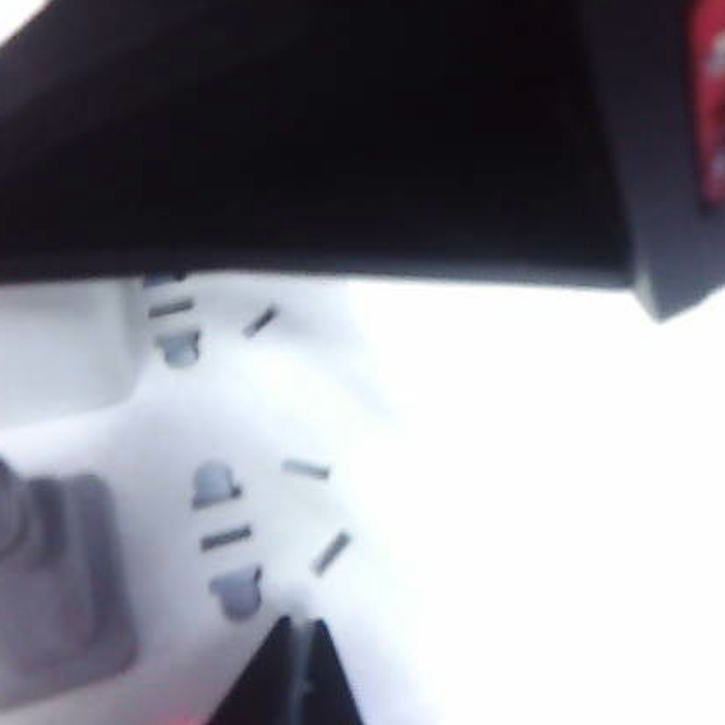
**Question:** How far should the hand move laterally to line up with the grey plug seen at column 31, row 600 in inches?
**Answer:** left 1.2 inches

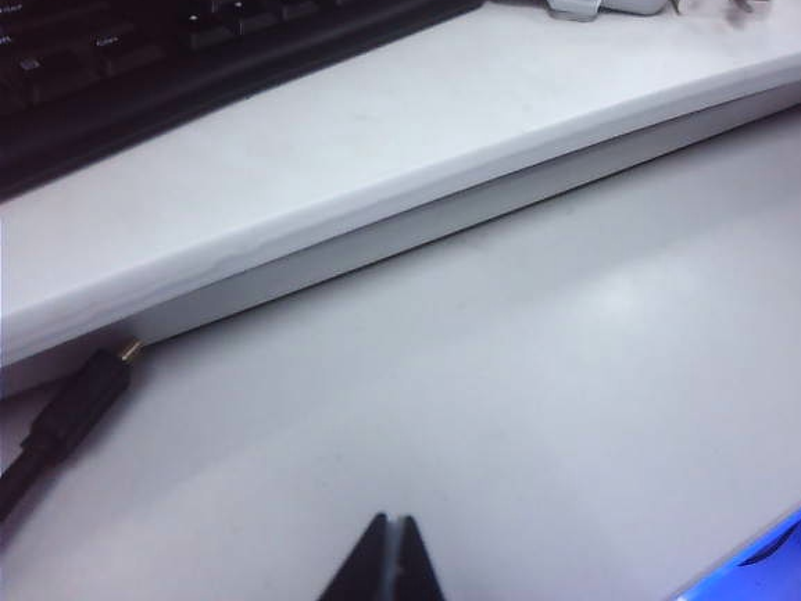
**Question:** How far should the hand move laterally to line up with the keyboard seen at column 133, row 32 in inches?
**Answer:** left 4.1 inches

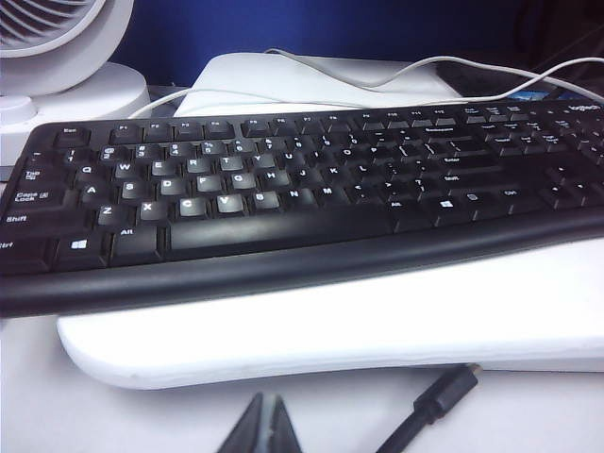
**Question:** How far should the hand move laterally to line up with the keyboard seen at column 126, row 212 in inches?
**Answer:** left 3.3 inches

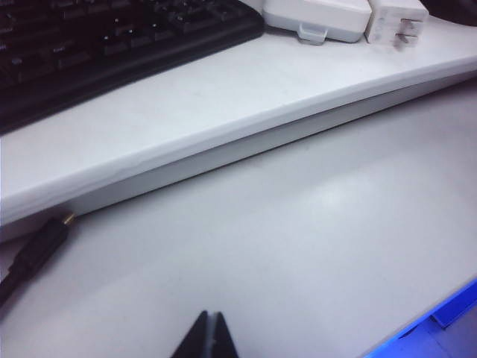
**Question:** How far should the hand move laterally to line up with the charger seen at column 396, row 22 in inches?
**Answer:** right 5.1 inches

